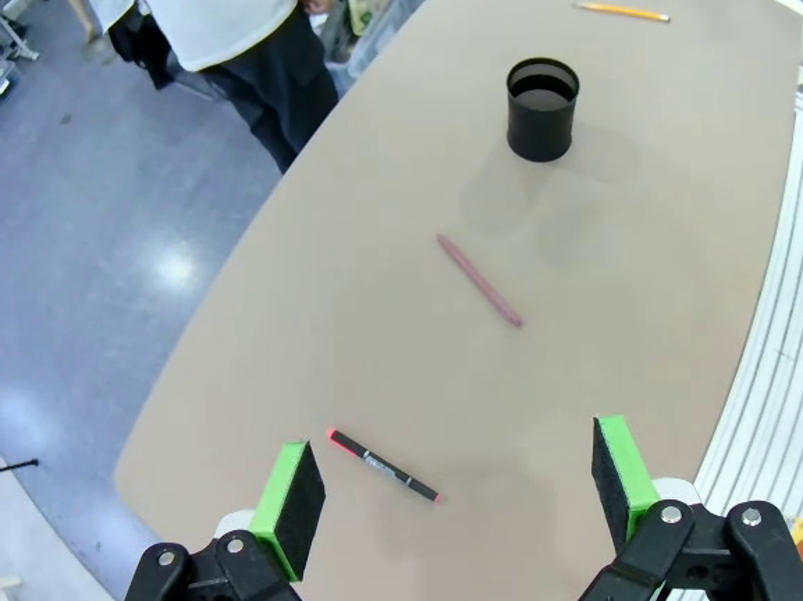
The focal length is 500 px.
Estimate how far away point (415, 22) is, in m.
0.708
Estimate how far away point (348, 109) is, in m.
0.666
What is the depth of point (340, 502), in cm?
50.0
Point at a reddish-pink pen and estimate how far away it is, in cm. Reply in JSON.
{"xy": [498, 303], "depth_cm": 54.7}
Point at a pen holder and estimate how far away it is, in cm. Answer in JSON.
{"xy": [543, 85], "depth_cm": 55.4}
